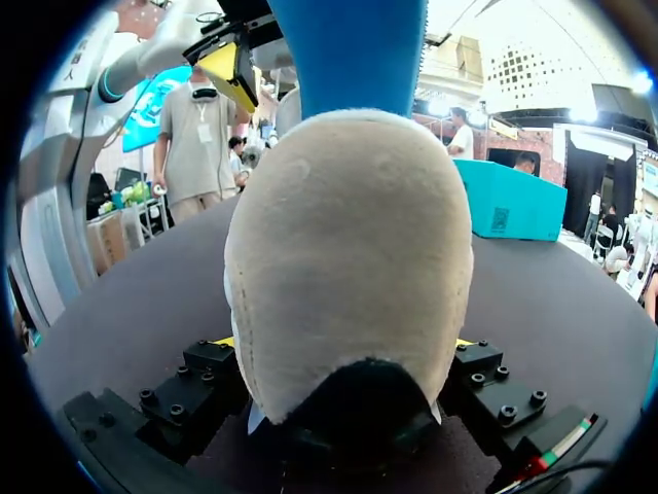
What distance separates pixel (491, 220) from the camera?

I'd say 0.328 m.

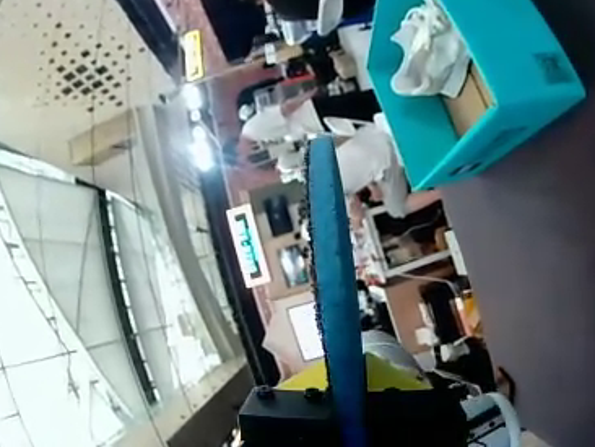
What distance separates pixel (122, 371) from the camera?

I'd say 4.836 m.

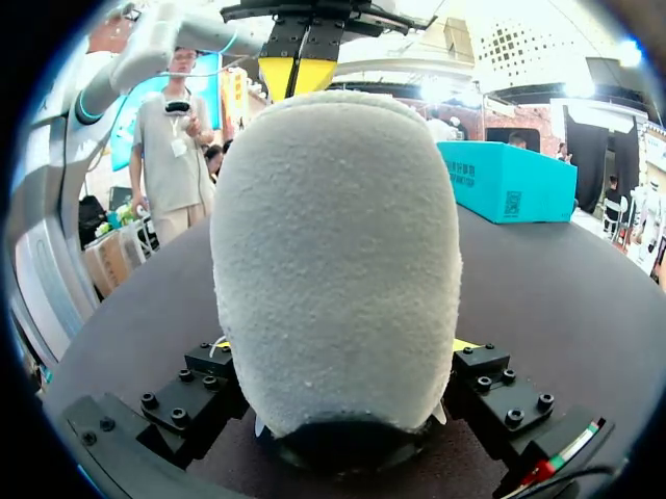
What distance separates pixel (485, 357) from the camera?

I'd say 0.065 m.

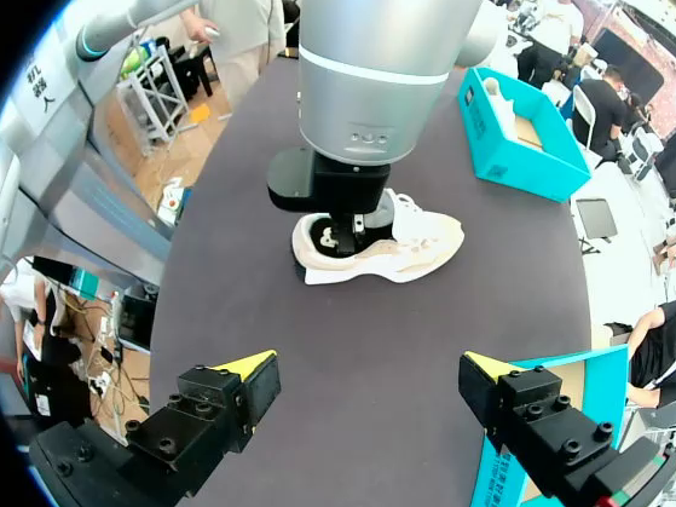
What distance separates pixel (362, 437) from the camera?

I'd say 0.331 m.

